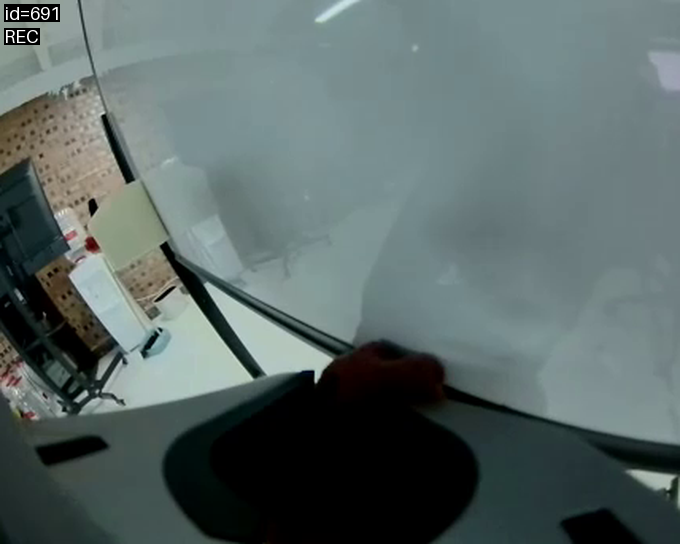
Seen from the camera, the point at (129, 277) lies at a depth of 1.86 metres.
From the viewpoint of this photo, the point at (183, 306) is 2.09 metres away.
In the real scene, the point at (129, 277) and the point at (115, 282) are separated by 0.47 metres, point to point.
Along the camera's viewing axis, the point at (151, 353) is 1.55 metres out.
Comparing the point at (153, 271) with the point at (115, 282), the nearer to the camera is the point at (115, 282).
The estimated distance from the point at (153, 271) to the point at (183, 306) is 0.48 metres.
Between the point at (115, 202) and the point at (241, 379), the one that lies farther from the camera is the point at (241, 379).
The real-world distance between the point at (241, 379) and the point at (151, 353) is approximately 0.96 metres.
